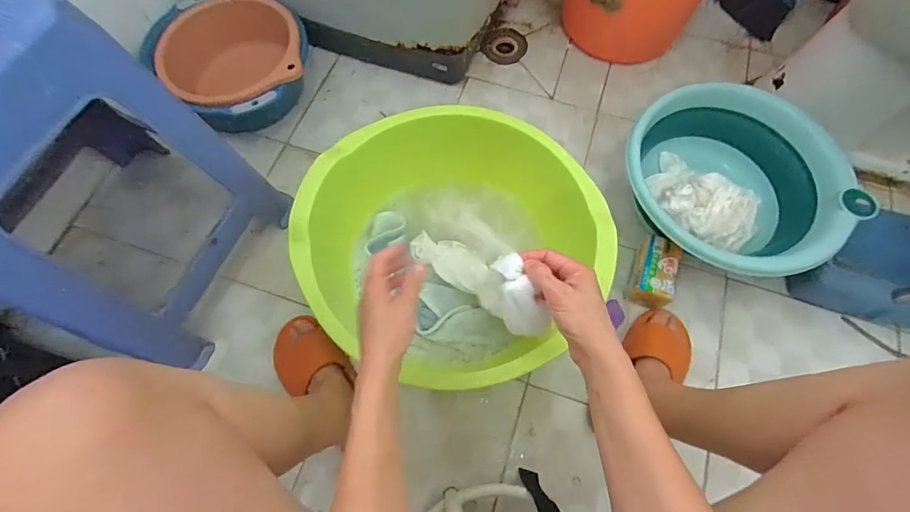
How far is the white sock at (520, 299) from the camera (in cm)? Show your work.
Opposite edges: (498, 258), (536, 336)
True size ≈ 8.9 cm
Apparent size = sqrt((536 - 498)^2 + (336 - 258)^2) = 87 px
Focal length ≈ 420 px
Depth = focal length * true size / apparent size = 420 * 8.9 / 87 = 43.0 cm
